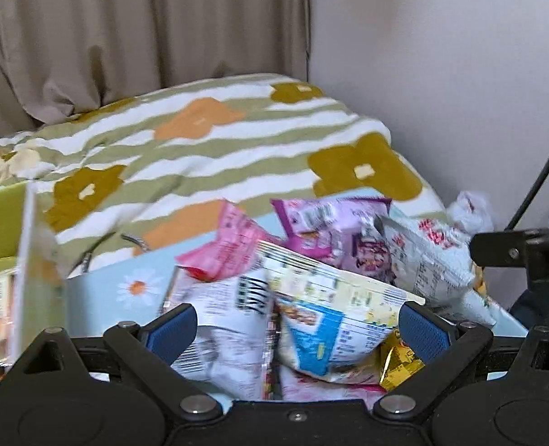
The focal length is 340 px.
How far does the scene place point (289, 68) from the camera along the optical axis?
138.3cm

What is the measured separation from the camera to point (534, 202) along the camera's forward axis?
0.648m

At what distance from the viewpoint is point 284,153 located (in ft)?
2.721

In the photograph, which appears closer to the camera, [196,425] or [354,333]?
[196,425]

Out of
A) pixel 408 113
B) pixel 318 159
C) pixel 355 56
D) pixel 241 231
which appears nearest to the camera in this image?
pixel 241 231

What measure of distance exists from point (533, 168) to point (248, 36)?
1.146m

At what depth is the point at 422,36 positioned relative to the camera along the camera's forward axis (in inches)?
31.03

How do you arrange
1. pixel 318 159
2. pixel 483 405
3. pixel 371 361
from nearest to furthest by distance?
pixel 483 405
pixel 371 361
pixel 318 159

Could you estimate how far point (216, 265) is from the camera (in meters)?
0.269

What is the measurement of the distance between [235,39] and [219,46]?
0.234ft

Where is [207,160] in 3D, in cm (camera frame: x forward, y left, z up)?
(81.5, 16.6, 15.3)

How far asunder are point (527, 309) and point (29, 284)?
73.3 cm

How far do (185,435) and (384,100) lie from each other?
114.9cm

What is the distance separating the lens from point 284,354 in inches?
8.79

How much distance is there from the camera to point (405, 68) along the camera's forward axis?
2.959 ft

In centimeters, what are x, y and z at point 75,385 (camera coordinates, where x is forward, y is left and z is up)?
(6.0, 4.6, -3.6)

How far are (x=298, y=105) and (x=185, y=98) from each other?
36.3 centimetres

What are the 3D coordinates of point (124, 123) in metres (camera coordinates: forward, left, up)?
(0.942, 0.466, 0.308)

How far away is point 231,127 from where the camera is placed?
91.8 centimetres

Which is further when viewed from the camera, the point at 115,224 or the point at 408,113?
the point at 408,113

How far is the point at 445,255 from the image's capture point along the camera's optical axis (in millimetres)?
223

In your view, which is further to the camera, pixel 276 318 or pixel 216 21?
pixel 216 21

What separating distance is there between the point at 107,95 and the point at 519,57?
1.339 metres
